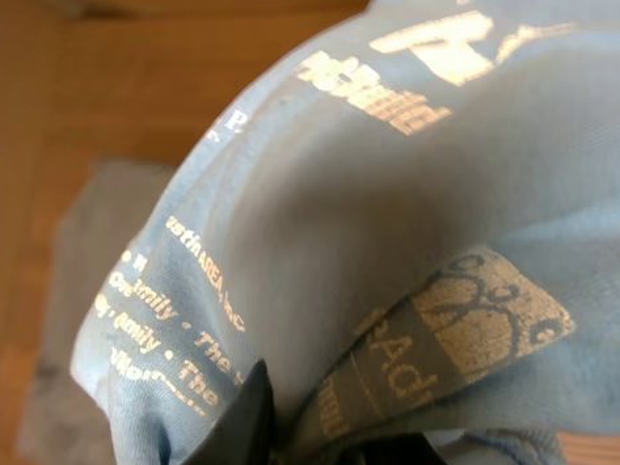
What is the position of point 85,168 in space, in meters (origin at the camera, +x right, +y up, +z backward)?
(-0.243, 0.070, -0.466)

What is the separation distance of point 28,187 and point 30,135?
0.060m

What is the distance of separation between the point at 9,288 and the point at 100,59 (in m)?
0.280

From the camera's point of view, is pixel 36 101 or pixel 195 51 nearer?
pixel 195 51

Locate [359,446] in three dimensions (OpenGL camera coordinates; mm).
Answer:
(8, -34, -67)

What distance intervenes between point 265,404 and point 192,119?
1.273 feet

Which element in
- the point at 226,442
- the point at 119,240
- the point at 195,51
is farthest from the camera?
the point at 195,51

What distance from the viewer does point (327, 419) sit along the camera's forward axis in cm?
7.0

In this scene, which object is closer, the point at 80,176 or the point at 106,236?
the point at 106,236

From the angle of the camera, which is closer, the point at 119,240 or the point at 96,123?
the point at 119,240

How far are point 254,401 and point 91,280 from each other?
1.128 feet

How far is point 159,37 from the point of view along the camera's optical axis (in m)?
0.450

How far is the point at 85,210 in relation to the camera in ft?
1.267

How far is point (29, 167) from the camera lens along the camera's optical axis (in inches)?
19.48

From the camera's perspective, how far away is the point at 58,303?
0.382 metres

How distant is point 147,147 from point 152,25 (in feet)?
0.446

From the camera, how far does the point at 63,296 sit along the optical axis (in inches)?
15.00

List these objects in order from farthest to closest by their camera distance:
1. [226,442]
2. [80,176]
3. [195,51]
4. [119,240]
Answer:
1. [80,176]
2. [195,51]
3. [119,240]
4. [226,442]

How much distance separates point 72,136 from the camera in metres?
0.480

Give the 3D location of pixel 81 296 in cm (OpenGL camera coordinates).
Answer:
(-19.6, -5.5, -36.9)

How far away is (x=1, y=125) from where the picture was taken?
18.54 inches

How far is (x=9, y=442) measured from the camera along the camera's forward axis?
46.0 centimetres
